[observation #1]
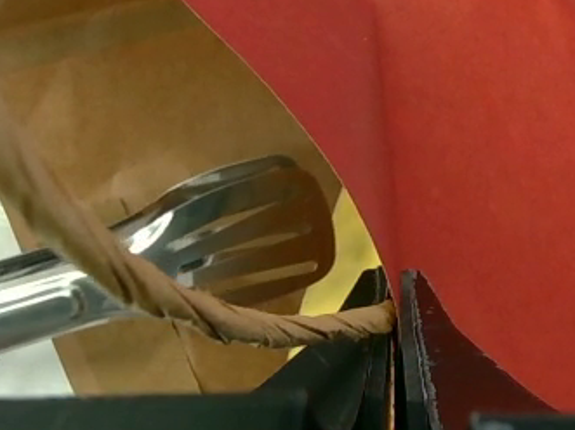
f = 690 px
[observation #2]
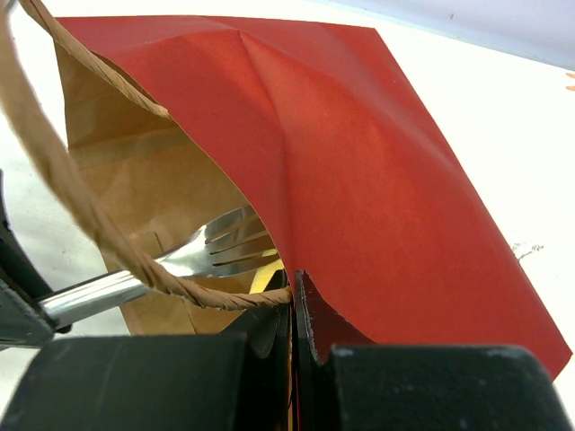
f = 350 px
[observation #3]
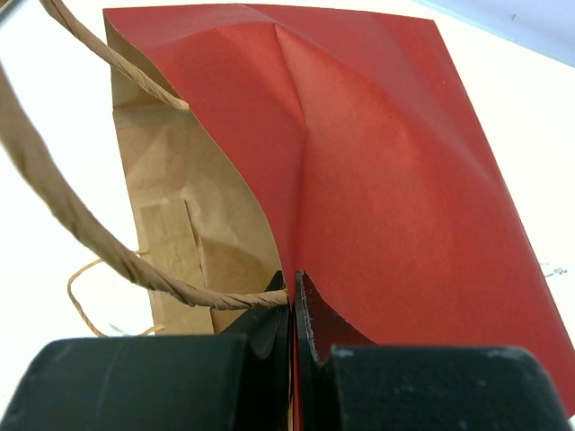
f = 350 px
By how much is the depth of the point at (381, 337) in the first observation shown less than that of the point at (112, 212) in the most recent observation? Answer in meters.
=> 0.252 m.
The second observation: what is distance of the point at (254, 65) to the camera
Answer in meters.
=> 0.211 m.
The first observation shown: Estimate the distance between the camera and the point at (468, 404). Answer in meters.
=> 0.078 m.
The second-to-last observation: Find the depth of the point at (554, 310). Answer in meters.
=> 0.361 m.
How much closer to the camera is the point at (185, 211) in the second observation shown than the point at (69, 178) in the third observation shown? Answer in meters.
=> 0.061 m.
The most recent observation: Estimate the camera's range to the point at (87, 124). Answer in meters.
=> 0.382 m.
